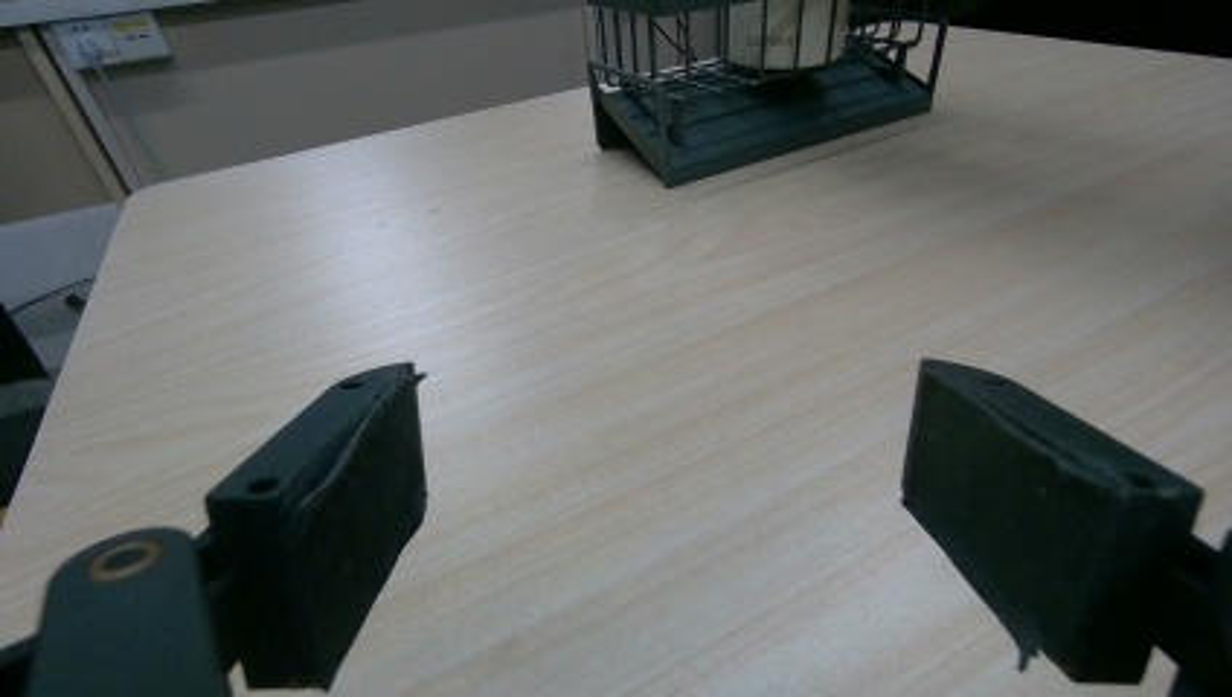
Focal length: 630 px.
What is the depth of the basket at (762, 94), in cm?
45.7
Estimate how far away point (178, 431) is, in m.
0.249
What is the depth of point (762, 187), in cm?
38.2
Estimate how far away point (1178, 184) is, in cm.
34.4
